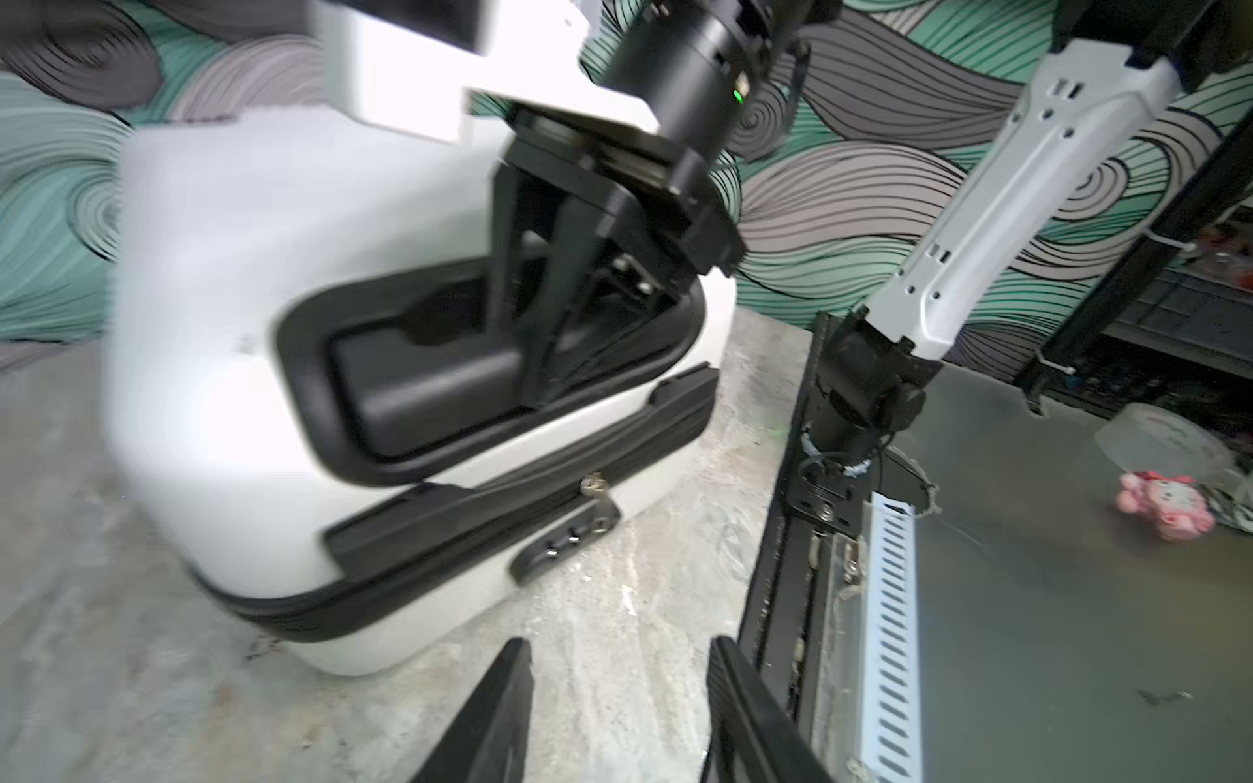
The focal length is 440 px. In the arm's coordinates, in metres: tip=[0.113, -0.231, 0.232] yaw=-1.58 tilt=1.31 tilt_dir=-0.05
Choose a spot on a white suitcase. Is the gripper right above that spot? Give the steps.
White suitcase: at (223, 285)
Where the gripper would land: below the picture
Error right in the picture ≈ -0.159 m
Error up in the picture ≈ 0.123 m
Picture right, in the arm's axes = (cos(yaw), sin(yaw)) = (cos(-1.58), sin(-1.58)) = (-0.009, -1.000)
Picture up, in the arm's axes = (-sin(yaw), cos(yaw)) = (1.000, -0.009)
Move = error right * picture right + error up * picture up = -0.159 * (-0.009, -1.000) + 0.123 * (1.000, -0.009) = (0.124, 0.158) m
Target = tip + move = (0.113, -0.231) + (0.124, 0.158) = (0.237, -0.073) m
Length of the move = sqrt(0.124^2 + 0.158^2) = 0.201 m
Lined up (within 0.02 m)? 0.201 >= 0.02, so no
